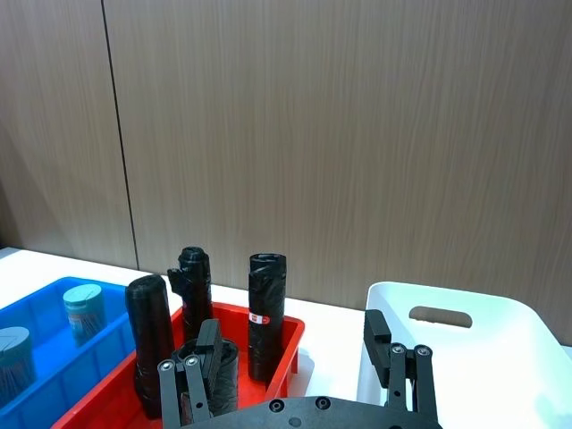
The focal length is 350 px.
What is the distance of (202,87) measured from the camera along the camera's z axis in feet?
1.917

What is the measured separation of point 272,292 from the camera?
0.421 m

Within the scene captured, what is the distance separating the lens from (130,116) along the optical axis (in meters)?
0.641

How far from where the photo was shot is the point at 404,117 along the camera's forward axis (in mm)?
505

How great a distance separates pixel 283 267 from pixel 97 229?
20.13 inches

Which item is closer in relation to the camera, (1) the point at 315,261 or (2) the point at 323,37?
(2) the point at 323,37

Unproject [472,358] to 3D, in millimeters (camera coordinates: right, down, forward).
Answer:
(250, 192, 464)

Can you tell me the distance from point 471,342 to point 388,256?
0.171 m

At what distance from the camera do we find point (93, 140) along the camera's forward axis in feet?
2.227

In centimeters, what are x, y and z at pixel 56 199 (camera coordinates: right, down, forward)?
(-49.2, -3.3, 75.4)

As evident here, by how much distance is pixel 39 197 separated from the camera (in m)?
0.765

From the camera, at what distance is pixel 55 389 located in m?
0.371

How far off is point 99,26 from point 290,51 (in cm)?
34.7

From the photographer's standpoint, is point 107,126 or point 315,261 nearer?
point 315,261

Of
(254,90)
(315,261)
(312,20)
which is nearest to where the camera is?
(312,20)

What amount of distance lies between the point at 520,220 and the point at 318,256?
308 millimetres

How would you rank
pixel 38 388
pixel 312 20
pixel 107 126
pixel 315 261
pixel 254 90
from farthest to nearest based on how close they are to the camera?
pixel 107 126 > pixel 315 261 > pixel 254 90 > pixel 312 20 > pixel 38 388

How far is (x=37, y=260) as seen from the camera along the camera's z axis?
784 millimetres

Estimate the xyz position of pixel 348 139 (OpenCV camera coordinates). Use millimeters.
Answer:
(98, -115, 539)

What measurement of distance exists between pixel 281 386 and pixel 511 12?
52.0cm

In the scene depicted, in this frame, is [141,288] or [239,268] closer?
[141,288]

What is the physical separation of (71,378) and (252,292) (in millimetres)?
222

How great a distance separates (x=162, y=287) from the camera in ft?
1.198
